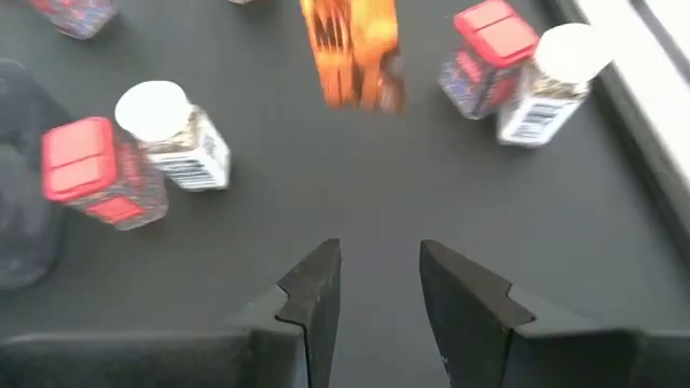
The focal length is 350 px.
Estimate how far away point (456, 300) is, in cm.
7.6
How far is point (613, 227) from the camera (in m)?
0.301
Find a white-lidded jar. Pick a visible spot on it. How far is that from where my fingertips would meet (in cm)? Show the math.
Where the fingertips would meet: at (379, 254), depth ≈ 10.9 cm
White-lidded jar: at (166, 122), depth ≈ 24.1 cm
Ahead = object depth − fingertip depth = 24.1 − 10.9 = 13.2 cm
Right of the fingertips ≈ -13.4 cm
Down from the fingertips ≈ -6.9 cm
Distance = √(ahead² + right² + down²) = √(13.2² + (-13.4)² + (-6.9)²) = 20.0 cm
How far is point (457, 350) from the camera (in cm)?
7.7
